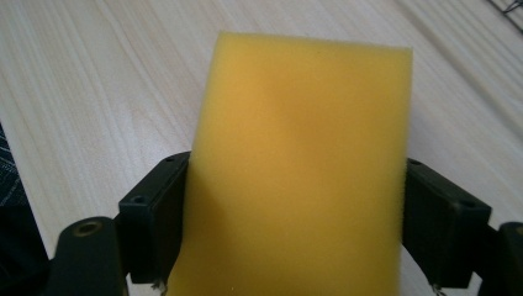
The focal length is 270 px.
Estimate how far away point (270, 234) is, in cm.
7.9
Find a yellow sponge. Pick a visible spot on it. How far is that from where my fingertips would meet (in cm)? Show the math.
Where the fingertips would meet: at (282, 168), depth ≈ 11.2 cm
Yellow sponge: at (296, 173), depth ≈ 8.1 cm
Ahead = object depth − fingertip depth = 8.1 − 11.2 = -3.1 cm
Right of the fingertips ≈ 0.2 cm
Down from the fingertips ≈ -0.1 cm
Straight-line distance = √(ahead² + right² + down²) = √((-3.1)² + 0.2² + (-0.1)²) = 3.1 cm
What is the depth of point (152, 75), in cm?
15.1
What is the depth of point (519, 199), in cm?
11.6
